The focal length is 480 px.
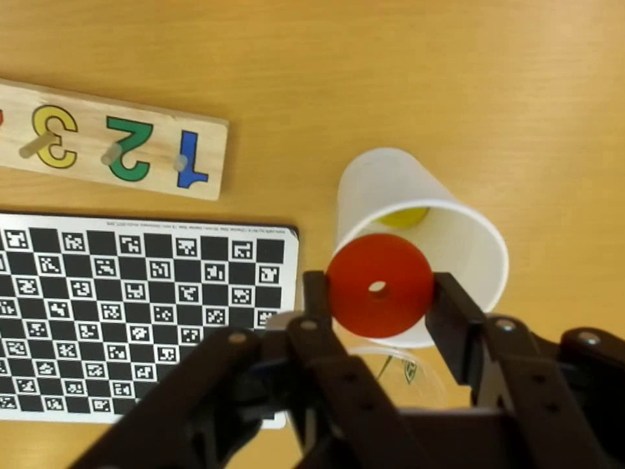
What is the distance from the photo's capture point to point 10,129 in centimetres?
28.6

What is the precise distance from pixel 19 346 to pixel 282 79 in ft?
0.966

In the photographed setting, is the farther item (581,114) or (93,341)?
(93,341)

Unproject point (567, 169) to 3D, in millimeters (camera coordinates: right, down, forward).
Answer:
(170, -43, 327)

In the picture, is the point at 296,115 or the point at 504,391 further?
the point at 296,115

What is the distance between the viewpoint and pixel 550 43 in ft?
0.937

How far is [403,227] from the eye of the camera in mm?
329

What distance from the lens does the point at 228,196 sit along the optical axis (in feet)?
1.074

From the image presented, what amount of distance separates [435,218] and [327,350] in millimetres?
217

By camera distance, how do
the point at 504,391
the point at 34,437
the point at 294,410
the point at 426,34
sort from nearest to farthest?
the point at 504,391 → the point at 294,410 → the point at 426,34 → the point at 34,437

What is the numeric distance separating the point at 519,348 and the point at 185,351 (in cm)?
31.1

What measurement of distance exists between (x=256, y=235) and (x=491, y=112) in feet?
0.567

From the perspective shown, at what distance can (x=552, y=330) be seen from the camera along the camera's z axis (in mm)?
401

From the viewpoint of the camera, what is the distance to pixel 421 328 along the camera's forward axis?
0.843 ft

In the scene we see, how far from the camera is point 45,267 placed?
0.341 metres

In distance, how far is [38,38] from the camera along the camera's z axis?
0.892 feet

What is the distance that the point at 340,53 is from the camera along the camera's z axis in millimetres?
283

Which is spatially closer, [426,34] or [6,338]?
[426,34]

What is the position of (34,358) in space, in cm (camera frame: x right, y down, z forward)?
(-22.6, 10.1, 37.8)

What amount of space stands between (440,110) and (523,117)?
2.10 inches

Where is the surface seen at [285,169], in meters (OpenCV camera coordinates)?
(-0.018, -0.044, 0.319)

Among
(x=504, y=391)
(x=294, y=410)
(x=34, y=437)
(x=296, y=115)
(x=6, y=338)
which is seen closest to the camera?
(x=504, y=391)

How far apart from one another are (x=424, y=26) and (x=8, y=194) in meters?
0.292
